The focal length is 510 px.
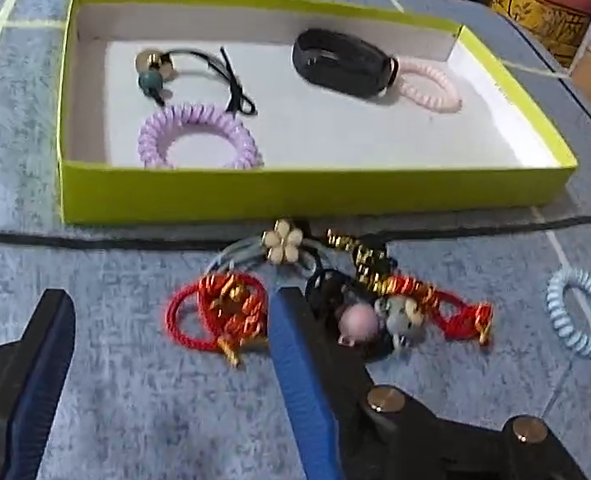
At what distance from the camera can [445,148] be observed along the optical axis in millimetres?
288

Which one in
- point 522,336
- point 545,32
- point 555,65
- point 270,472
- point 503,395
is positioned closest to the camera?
point 270,472

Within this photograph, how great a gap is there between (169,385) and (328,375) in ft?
0.28

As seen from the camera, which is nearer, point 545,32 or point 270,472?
point 270,472

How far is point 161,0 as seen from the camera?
266 mm

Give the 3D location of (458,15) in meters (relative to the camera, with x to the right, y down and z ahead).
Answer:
(0.167, -0.203, 0.436)

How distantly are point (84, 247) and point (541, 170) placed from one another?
8.99 inches

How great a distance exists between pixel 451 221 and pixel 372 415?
184 mm

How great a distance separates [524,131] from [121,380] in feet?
0.92

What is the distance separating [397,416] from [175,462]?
93 mm

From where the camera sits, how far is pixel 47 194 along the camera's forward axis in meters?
0.19

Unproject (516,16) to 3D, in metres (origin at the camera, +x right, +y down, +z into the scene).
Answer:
(0.540, -0.479, 1.017)

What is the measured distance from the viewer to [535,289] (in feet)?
0.79

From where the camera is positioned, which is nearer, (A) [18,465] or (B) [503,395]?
(A) [18,465]

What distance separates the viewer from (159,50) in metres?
0.25

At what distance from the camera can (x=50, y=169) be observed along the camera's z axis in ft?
0.66

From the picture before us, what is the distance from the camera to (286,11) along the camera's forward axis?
0.30m

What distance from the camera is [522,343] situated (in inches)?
8.55

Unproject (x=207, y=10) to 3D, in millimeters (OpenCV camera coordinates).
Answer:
(-49, -137, 279)

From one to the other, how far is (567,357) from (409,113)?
168 millimetres

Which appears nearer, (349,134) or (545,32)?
(349,134)

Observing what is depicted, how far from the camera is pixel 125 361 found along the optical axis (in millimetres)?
160

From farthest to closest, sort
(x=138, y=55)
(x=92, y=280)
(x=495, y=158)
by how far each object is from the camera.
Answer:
(x=495, y=158), (x=138, y=55), (x=92, y=280)
